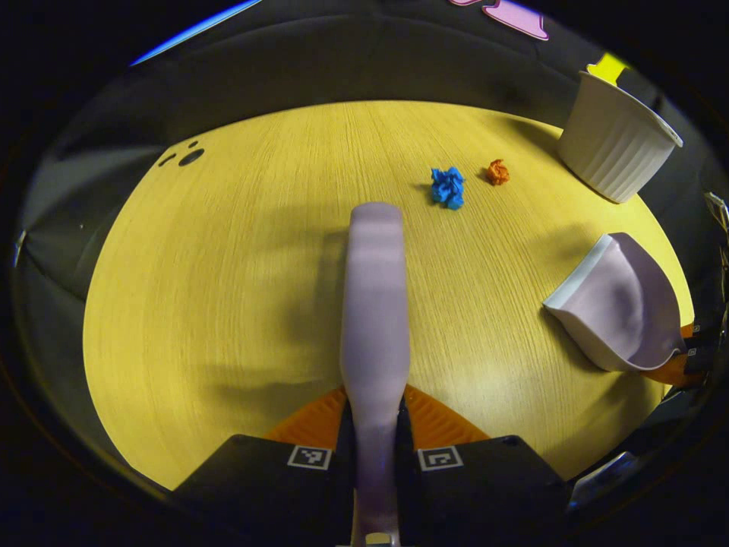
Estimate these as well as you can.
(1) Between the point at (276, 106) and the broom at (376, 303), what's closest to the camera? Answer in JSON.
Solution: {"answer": "broom at (376, 303)"}
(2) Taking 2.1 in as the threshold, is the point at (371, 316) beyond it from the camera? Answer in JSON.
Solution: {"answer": true}
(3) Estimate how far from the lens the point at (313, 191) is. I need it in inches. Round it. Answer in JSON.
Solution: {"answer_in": 9}
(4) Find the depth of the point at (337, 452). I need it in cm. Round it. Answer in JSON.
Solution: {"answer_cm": 7}
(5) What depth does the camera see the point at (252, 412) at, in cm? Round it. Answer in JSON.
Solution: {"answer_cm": 14}
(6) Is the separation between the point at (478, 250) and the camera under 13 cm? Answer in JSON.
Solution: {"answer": false}
